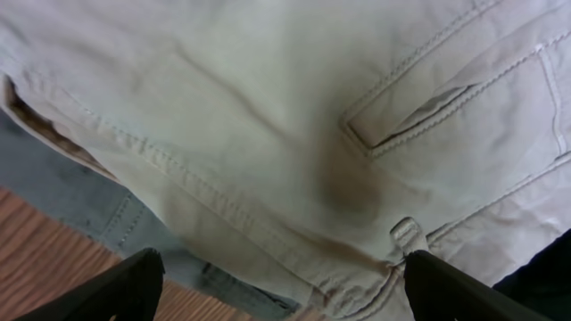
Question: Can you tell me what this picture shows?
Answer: A close-up of a pale, stitched garment lying over darker grey fabric on a wooden surface, with two dark gripper fingers at the bottom edge.

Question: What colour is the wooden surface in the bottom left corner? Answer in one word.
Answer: Brown

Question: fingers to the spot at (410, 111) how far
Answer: 7.0 cm

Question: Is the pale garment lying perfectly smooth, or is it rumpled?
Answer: Rumpled, with creases

